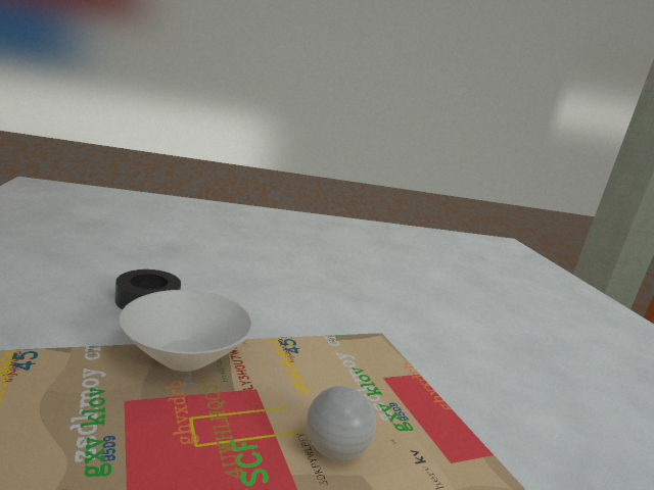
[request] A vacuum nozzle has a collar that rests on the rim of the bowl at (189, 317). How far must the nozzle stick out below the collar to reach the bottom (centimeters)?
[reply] 3.0 cm
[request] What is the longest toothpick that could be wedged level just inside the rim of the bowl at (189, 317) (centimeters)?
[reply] 9.0 cm
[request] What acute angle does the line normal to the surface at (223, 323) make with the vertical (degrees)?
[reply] 48 degrees
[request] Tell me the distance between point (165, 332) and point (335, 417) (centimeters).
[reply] 16.6 cm
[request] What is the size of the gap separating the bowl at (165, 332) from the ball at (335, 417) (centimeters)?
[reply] 6.7 cm
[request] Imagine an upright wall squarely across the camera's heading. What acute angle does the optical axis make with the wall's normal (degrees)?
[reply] 18 degrees
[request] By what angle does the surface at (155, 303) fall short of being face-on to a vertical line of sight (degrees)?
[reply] 54 degrees
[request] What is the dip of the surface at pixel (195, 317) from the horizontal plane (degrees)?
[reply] 47 degrees
